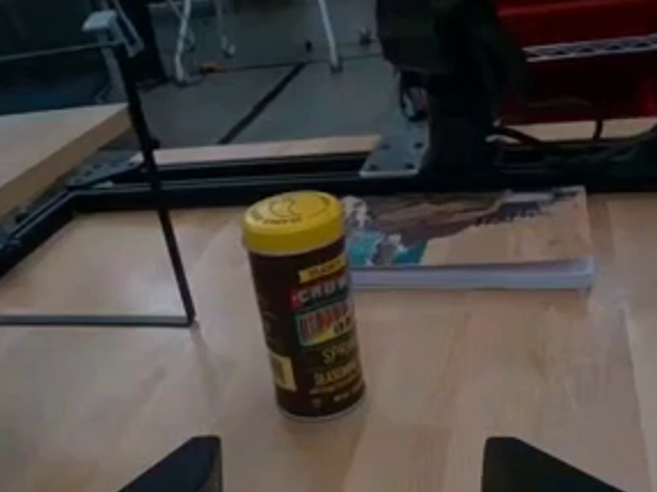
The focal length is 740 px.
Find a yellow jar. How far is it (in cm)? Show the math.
Position in the image: (305, 305)
Edges: (289, 192), (321, 414)
Span in pixels = sqrt((321 - 289)^2 + (414 - 192)^2) = 224 px
Actual span ≈ 11.4 cm
Depth = focal length * actual span / span in pixels = 740 * 11.4 / 224 = 37.7 cm
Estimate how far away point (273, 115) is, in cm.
358.0
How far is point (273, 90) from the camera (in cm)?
394.2
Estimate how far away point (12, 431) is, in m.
0.425
